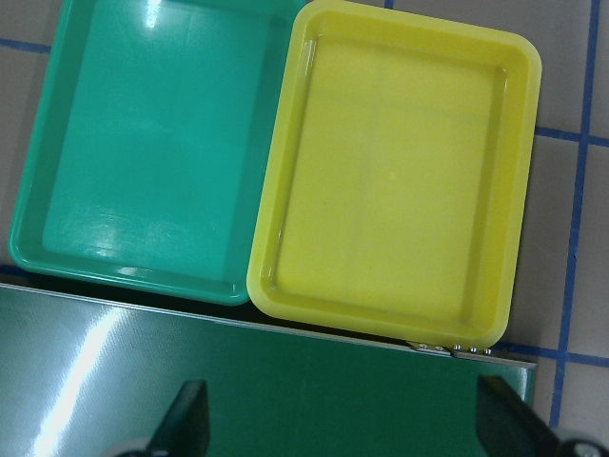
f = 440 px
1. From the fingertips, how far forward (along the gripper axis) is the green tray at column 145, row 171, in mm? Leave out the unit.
314
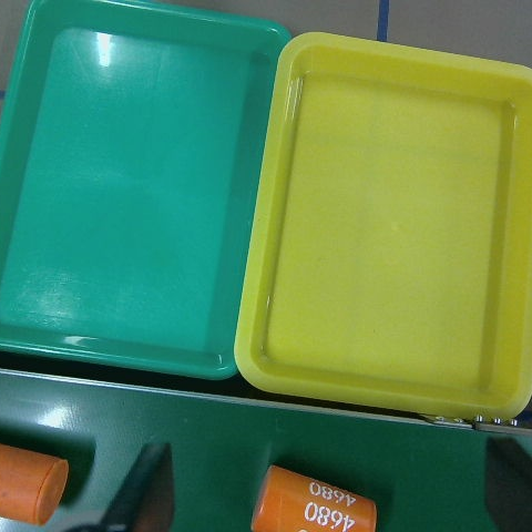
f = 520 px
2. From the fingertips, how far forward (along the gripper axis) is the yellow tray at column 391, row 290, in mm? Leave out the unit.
320
